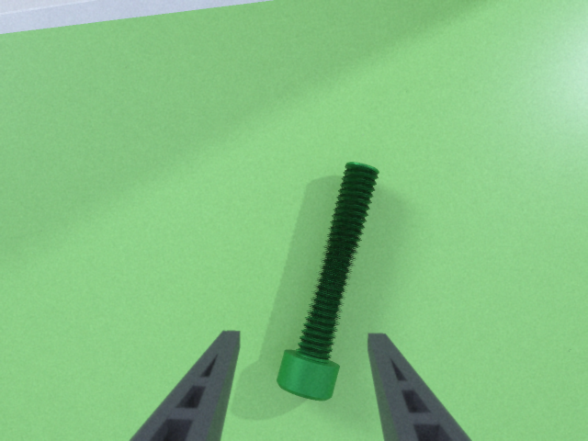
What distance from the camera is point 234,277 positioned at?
0.810 feet

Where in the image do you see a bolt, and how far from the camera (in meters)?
(312,354), 0.230 meters

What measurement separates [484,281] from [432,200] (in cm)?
4.6

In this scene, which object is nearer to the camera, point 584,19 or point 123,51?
point 123,51

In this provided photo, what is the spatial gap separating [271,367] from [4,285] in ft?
0.398

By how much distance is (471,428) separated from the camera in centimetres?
25.4

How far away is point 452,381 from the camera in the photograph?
0.835 feet

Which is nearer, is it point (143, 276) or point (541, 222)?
point (143, 276)

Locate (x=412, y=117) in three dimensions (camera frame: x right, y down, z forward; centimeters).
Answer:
(5.6, -4.9, 26.1)

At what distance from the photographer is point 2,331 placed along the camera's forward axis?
0.769 feet

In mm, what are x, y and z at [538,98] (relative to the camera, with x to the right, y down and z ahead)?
(120, -60, 268)

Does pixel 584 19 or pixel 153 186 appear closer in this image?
pixel 153 186

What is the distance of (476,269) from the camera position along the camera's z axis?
0.259 metres

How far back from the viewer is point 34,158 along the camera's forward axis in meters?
0.241

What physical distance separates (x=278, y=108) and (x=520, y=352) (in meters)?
0.161

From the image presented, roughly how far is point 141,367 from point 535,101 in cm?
22.4

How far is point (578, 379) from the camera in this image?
0.857 ft

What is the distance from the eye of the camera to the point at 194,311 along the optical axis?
244mm
